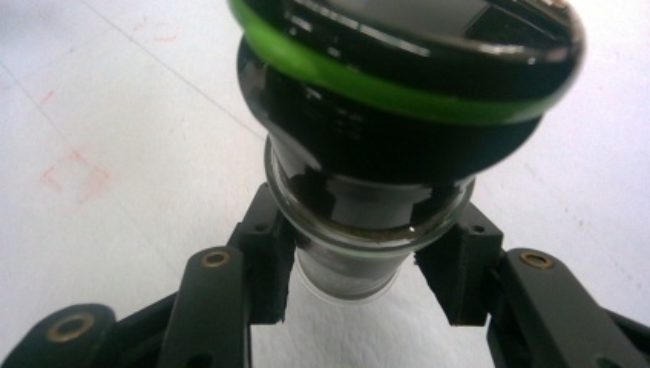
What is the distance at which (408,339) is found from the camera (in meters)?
0.155

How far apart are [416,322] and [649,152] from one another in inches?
6.86

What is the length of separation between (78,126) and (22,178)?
49 mm

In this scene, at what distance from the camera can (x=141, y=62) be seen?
0.274 meters

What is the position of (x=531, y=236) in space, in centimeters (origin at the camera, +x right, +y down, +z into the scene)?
(10.9, 2.8, 17.5)

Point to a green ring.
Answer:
(384,85)

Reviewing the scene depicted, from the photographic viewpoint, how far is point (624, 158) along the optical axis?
0.195m

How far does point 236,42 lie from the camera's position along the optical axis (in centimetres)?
27.7

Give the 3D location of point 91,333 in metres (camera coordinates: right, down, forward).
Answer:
(-0.036, 0.023, 0.051)

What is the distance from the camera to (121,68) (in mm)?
272

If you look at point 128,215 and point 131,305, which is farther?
point 128,215

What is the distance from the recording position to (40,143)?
237mm

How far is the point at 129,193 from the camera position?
0.209 m

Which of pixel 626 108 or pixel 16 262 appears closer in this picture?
pixel 16 262

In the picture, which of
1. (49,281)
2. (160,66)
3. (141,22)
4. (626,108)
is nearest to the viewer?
(49,281)

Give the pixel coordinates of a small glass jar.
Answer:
(361,236)

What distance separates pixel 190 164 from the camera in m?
0.217

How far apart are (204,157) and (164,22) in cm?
16.6

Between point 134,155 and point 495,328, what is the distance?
0.232 metres
